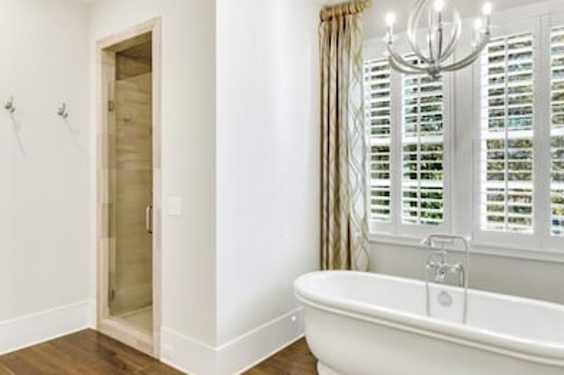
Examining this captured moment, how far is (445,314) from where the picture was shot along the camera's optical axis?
2.94 meters

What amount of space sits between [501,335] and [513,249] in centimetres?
116

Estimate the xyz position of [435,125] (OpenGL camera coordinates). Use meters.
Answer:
(1.11, 0.46, -3.35)

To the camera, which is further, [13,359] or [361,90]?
[361,90]

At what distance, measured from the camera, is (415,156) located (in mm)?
3442

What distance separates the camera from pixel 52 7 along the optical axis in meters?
3.21

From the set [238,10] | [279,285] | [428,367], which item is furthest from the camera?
[279,285]

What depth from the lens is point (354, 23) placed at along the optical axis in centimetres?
359

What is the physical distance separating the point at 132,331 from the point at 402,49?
3.03 meters

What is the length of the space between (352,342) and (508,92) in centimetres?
195

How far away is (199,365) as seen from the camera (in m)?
2.78

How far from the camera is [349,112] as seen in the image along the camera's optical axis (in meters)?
3.64

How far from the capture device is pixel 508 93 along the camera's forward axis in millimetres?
3079

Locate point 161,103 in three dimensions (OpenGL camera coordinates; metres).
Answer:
(-0.85, 0.59, -2.96)

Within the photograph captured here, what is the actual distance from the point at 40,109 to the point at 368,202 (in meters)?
2.69

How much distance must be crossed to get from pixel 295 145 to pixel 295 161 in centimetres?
13

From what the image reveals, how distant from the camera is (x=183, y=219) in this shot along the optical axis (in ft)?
9.40

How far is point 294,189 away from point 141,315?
5.83ft

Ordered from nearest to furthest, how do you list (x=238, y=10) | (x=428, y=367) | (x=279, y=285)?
(x=428, y=367) → (x=238, y=10) → (x=279, y=285)

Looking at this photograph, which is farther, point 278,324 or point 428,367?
point 278,324

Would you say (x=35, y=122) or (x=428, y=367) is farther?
(x=35, y=122)

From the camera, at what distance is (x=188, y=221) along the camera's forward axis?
2.84 m

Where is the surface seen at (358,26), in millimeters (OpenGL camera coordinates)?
(603, 1303, -3582)
